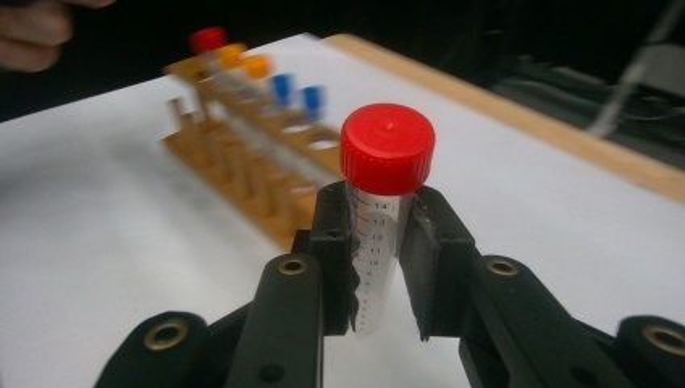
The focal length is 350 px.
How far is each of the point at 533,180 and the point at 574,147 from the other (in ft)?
0.420

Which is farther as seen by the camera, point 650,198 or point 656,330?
point 650,198

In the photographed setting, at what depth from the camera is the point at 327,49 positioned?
1.917 ft

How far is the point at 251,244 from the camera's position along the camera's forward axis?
291mm

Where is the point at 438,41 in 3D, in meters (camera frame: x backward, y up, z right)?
(-1.492, 0.649, 0.413)

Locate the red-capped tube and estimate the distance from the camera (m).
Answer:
[383, 201], 0.071 m

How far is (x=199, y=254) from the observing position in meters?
0.283

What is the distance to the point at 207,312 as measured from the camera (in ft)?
0.811

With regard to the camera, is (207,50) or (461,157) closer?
(207,50)

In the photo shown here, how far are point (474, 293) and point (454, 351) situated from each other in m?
0.188

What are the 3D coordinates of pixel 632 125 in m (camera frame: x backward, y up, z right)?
(-1.584, 0.310, 1.322)

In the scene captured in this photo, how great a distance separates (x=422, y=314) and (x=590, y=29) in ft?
7.340

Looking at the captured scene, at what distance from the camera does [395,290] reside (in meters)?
0.263

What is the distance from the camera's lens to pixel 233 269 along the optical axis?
0.899ft

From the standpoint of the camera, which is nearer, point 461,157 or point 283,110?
point 283,110

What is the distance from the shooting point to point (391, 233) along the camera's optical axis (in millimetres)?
81

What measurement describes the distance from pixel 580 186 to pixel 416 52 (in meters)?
1.371

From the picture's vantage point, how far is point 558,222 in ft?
1.038
